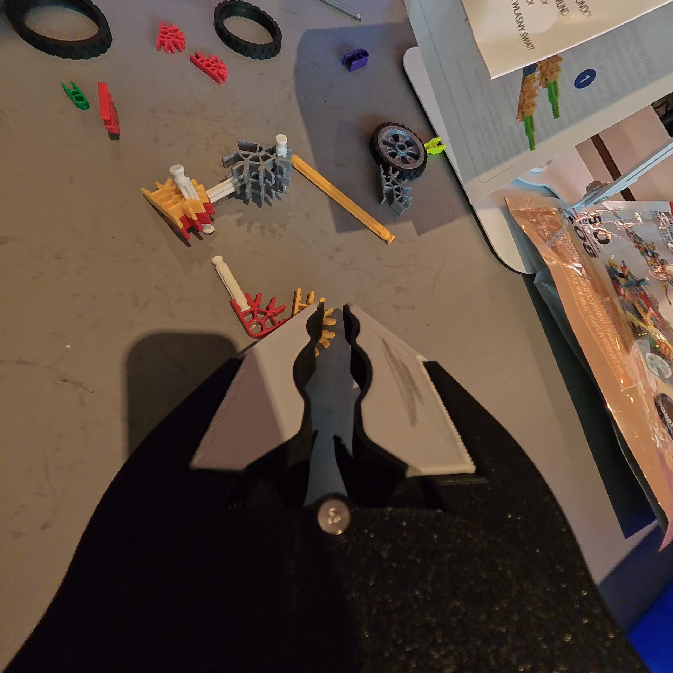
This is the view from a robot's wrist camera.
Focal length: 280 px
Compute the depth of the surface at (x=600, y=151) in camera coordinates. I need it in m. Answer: Around 0.305 m
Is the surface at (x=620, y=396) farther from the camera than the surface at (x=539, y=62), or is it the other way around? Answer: The surface at (x=620, y=396)
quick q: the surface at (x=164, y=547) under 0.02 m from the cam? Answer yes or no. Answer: No
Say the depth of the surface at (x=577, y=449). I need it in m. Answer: Around 0.188 m
